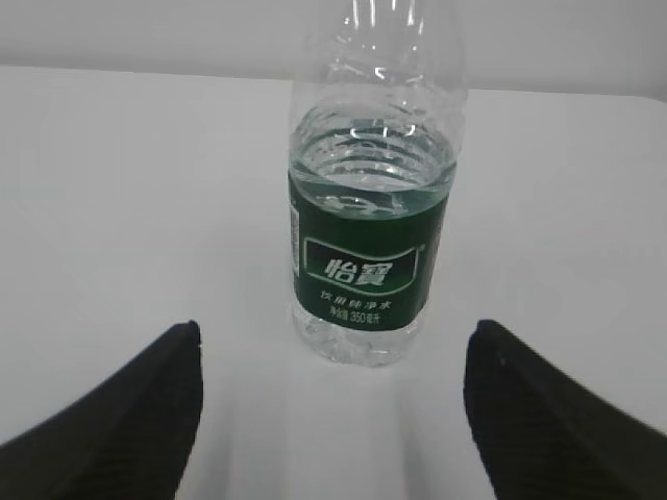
- What is the Euclidean distance between the bottle near (374, 230) and the spot at (338, 399)?
- My estimate is 7.9 centimetres.
- How far apart, point to point, are the spot at (294, 350) and the spot at (119, 346)?
- My estimate is 7.4 centimetres.
- Which is further off, the spot at (338, 399) or the spot at (495, 348)?
- the spot at (338, 399)
- I'm wondering how far the spot at (224, 261) is from the spot at (443, 36).
- roughly 29.6 centimetres
